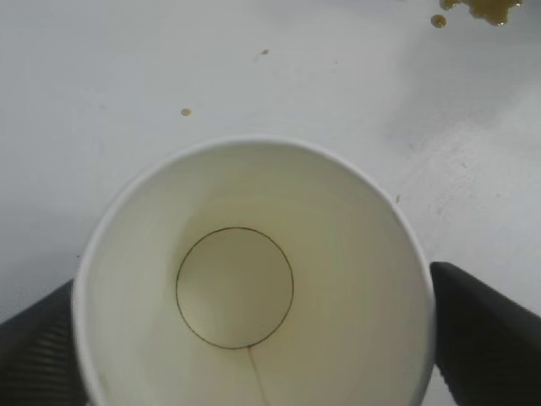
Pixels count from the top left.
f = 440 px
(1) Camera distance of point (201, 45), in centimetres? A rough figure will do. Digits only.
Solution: 24
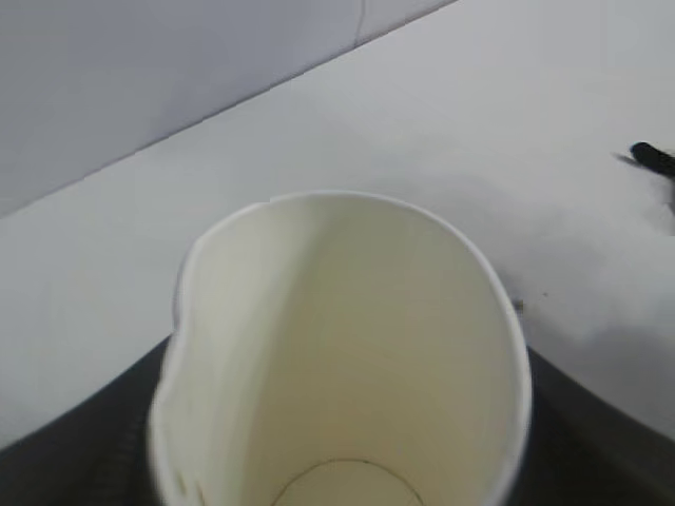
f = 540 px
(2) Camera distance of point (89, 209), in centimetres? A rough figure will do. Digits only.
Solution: 34
